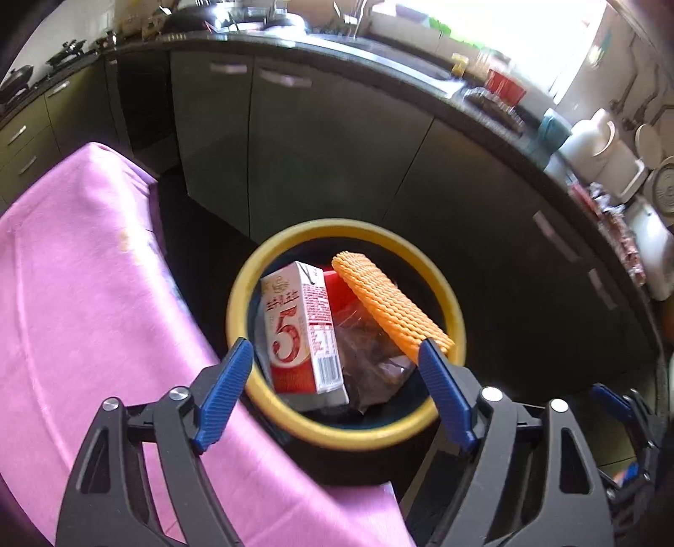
How wide is the small carton where the fingers would close on it?
A: 6 centimetres
B: 12 centimetres
C: 3 centimetres
A: 6 centimetres
